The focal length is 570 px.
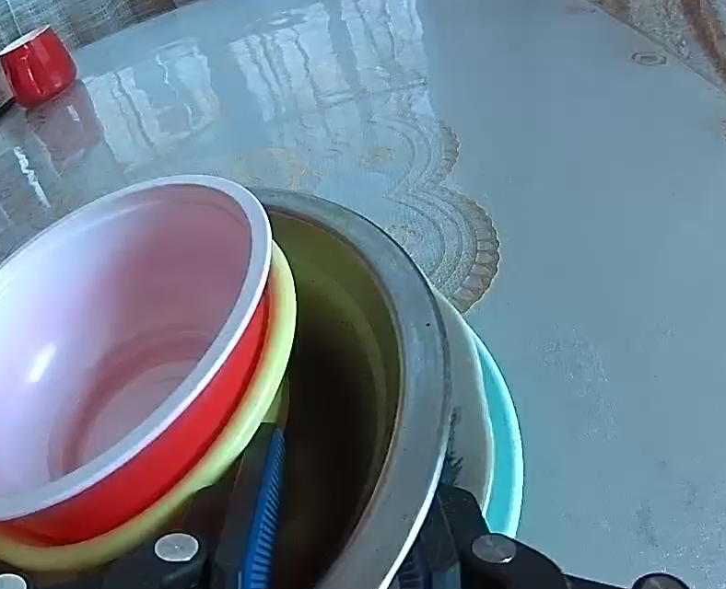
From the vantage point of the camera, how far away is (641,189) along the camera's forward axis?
256 millimetres

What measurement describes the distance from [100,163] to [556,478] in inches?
16.02

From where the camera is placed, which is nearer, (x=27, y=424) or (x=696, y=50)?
(x=27, y=424)

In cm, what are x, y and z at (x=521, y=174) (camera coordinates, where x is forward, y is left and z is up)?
(28.3, -8.3, 6.2)

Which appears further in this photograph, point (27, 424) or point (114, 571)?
point (27, 424)

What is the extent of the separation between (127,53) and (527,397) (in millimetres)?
685

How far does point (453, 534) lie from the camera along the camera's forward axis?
0.084 metres

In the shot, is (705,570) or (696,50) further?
(696,50)

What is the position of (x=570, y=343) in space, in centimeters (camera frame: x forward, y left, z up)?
(20.4, -7.9, -1.9)

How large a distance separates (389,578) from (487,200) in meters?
0.221

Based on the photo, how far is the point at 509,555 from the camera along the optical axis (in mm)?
79

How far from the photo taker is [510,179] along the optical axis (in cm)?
28.2

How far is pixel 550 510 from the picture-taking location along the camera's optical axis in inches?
6.35

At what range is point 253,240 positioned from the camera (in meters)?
0.126

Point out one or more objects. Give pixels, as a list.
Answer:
- teal dish [506, 456]

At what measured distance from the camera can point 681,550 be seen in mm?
139

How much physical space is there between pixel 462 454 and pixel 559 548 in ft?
0.191

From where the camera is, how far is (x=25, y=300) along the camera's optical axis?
0.161m
